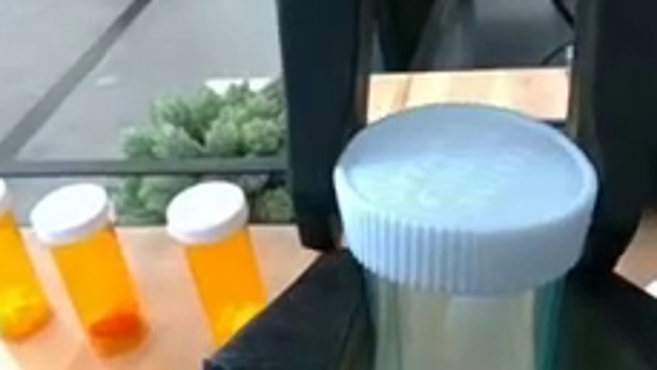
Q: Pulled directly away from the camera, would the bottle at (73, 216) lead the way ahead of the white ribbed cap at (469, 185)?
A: Yes.
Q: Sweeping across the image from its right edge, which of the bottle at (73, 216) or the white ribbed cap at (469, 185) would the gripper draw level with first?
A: The white ribbed cap.
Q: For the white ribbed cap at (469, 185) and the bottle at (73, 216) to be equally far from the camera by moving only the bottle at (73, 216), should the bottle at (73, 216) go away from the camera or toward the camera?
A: Toward the camera.
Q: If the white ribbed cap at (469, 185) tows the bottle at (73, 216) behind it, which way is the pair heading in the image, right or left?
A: Right.
